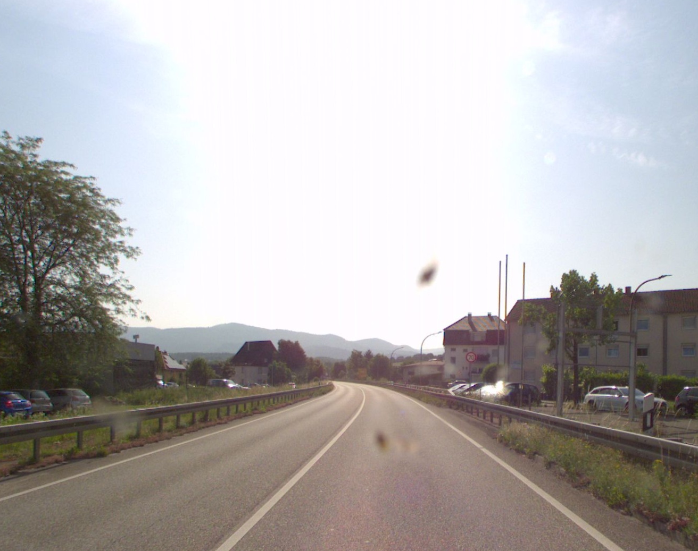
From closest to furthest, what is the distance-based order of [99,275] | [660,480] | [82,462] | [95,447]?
1. [660,480]
2. [82,462]
3. [95,447]
4. [99,275]

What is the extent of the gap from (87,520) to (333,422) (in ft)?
41.4

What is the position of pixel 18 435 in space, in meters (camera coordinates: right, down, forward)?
(-5.60, 2.74, 9.00)

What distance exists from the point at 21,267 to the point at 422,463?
3041cm

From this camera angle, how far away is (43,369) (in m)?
34.6

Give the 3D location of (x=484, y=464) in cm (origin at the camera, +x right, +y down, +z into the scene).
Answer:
(240, 325, 846)

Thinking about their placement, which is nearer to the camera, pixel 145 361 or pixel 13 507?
pixel 13 507

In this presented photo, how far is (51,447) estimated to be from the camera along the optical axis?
11236 millimetres

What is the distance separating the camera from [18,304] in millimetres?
33888

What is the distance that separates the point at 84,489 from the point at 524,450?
7618mm

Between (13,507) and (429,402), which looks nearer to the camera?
(13,507)

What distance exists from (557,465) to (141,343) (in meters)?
46.0

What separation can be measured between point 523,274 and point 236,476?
78.6ft

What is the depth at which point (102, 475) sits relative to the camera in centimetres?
855

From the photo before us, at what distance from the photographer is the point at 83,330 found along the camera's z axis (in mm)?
33577

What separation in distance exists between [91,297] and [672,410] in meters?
36.1

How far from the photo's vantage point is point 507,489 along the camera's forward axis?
6392 millimetres

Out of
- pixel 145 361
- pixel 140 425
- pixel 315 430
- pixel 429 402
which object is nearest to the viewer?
pixel 140 425

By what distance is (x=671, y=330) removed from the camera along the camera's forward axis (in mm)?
47589

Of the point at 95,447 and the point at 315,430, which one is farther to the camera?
the point at 315,430

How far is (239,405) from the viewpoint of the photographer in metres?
23.0

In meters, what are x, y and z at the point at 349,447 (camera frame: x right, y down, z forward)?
(0.03, 3.84, 11.24)

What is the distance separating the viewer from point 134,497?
6.81 m
